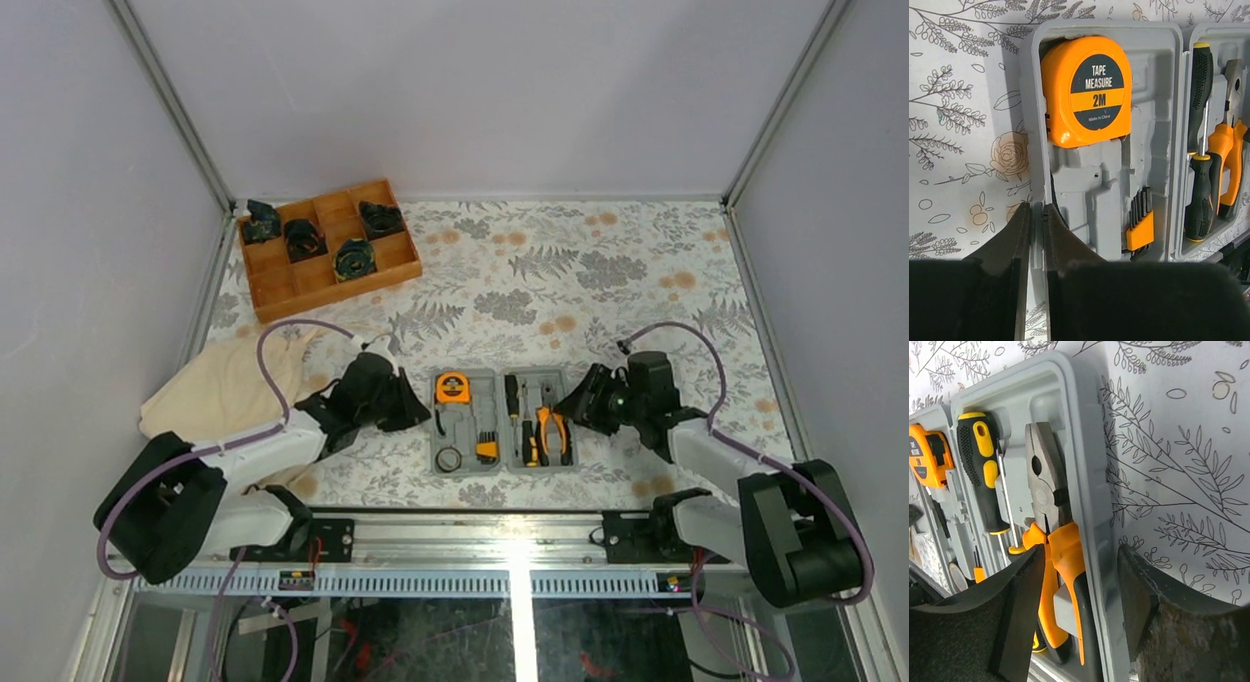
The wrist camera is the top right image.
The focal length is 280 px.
Taken left-right from the claw, the orange tape measure at pixel (1087, 89) is located 0.03 m right.
